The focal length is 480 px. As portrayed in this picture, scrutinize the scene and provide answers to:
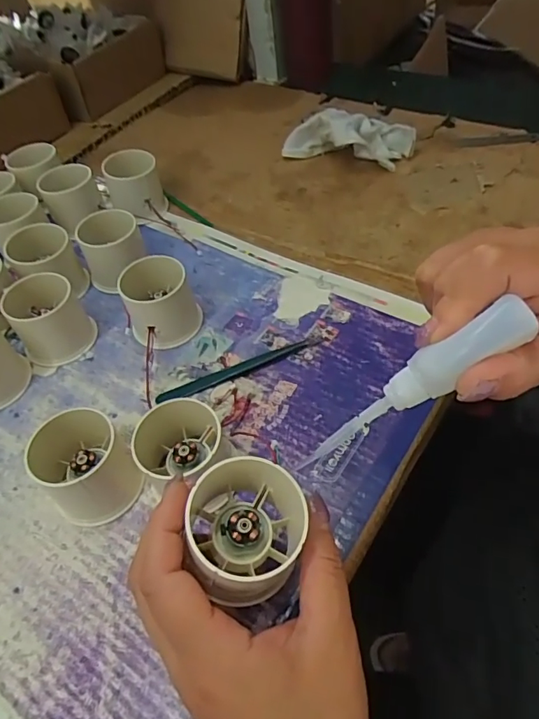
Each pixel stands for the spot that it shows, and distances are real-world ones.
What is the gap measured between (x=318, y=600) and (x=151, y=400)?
0.194 metres

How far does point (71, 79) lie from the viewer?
0.584 metres

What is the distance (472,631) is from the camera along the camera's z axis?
12.05 inches

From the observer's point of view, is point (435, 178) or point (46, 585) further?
point (435, 178)

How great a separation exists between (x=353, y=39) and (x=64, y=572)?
1131 mm

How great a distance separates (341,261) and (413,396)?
0.784 feet

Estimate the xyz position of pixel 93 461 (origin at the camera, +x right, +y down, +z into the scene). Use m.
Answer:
(-0.105, 0.061, 0.287)

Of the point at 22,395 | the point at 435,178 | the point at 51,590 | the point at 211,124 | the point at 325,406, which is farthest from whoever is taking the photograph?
the point at 211,124

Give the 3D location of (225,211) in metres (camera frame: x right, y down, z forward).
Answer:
(-0.044, -0.149, 0.483)

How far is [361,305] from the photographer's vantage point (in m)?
0.383

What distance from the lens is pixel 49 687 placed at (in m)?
0.240

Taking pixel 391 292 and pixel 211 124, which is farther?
pixel 211 124

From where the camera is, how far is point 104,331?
1.294 ft

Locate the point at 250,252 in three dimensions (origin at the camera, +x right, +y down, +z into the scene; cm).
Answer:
(-1.8, -9.8, 43.9)

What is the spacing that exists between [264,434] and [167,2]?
0.625 m

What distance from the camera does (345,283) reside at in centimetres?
40.1

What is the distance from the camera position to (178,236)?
45.9 centimetres

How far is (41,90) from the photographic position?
0.563 m

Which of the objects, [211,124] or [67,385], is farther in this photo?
[211,124]

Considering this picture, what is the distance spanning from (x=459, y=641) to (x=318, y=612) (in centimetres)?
16.8

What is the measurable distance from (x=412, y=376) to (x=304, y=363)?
15.2 cm

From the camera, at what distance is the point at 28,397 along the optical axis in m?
0.358

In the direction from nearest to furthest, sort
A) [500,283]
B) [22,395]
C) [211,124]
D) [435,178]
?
[500,283], [22,395], [435,178], [211,124]
